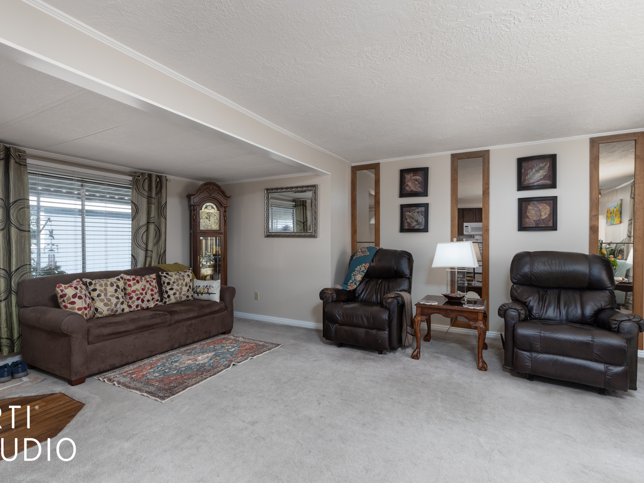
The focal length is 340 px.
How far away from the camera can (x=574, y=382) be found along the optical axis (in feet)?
9.31

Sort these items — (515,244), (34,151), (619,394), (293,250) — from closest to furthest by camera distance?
(619,394)
(34,151)
(515,244)
(293,250)

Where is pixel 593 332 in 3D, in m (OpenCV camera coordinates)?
(2.16, 0.72, 2.78)

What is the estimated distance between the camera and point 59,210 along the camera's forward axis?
3854 millimetres

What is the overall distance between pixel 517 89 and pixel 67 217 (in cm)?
470

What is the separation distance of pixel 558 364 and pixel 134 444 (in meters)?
3.16

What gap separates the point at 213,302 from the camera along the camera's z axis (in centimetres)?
427

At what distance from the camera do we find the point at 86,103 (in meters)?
2.37

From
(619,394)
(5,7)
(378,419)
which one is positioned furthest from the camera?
(619,394)

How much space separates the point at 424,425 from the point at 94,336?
2.78 m

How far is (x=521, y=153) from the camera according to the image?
416 cm

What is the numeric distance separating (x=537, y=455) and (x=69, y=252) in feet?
15.4

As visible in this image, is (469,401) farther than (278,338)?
No

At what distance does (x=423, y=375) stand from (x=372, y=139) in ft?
8.32

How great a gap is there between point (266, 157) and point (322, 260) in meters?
1.59

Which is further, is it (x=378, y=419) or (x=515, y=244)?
(x=515, y=244)

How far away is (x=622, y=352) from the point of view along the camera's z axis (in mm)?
2670

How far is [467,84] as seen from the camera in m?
2.57

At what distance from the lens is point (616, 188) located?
382 cm

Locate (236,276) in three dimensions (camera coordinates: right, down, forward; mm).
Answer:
(-1390, 573, 5594)

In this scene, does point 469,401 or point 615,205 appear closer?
point 469,401

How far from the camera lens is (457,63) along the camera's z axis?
2.27 meters

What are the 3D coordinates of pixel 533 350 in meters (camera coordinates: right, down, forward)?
(1.78, 0.92, 2.94)
